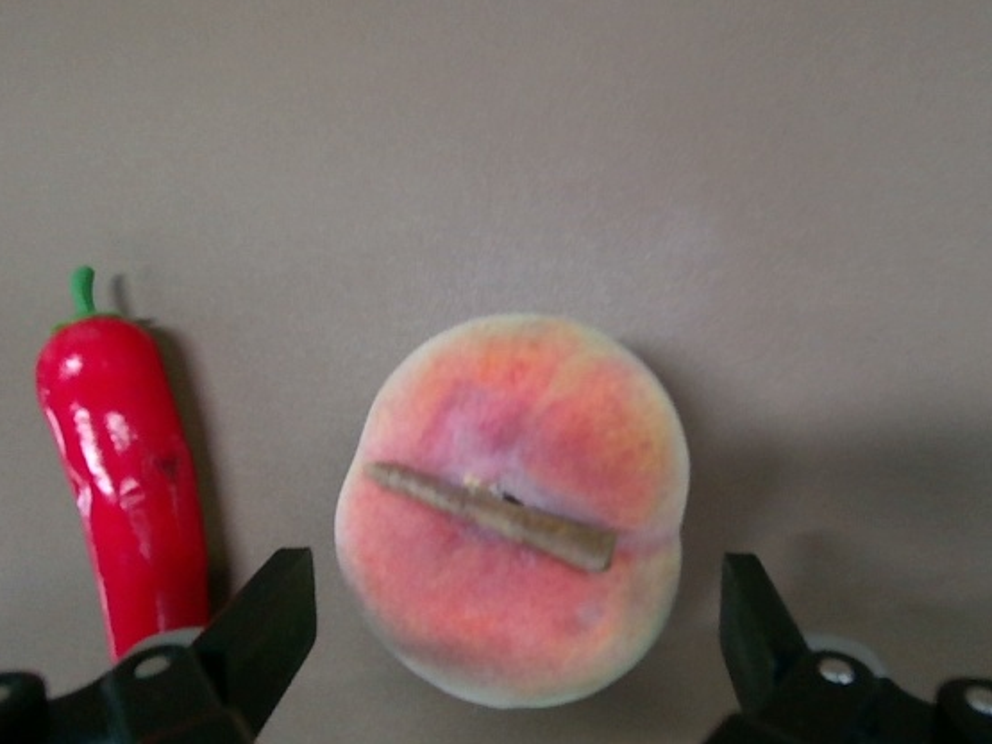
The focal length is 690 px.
**Question:** vertical distance from gripper axis to the chili at pixel (x=124, y=458) (gripper frame) in cm?
**Answer:** 1.8 up

**Question:** My fingers vs the chili at pixel (x=124, y=458): how far apart, left to right in cm?
**Answer:** 11.1 left

**Question:** Would moving the gripper 6 cm in its pointing direction leave it still before the chili at pixel (x=124, y=458)? Return a boolean.
**Answer:** False

